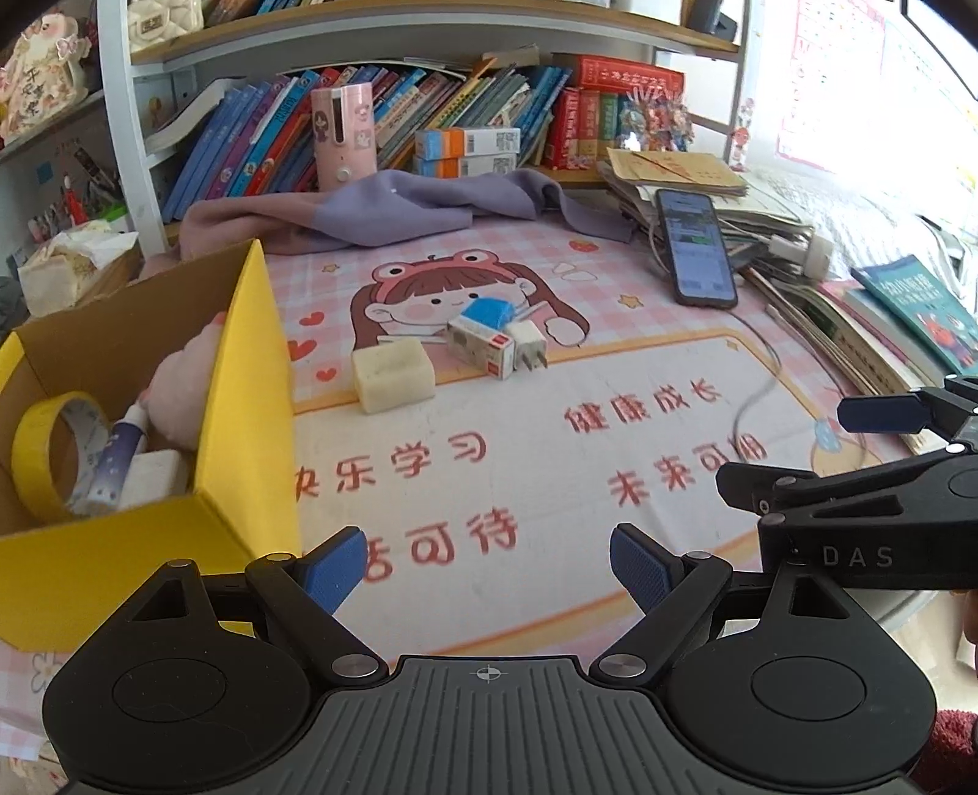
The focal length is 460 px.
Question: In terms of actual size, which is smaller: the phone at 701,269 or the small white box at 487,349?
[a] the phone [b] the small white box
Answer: b

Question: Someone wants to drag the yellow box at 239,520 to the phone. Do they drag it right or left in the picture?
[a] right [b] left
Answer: a

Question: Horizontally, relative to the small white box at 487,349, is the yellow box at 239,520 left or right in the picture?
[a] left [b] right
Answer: a

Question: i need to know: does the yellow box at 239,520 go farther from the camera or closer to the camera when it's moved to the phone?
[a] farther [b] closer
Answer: a

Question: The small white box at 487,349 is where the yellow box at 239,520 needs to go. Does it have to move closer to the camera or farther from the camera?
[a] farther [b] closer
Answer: a

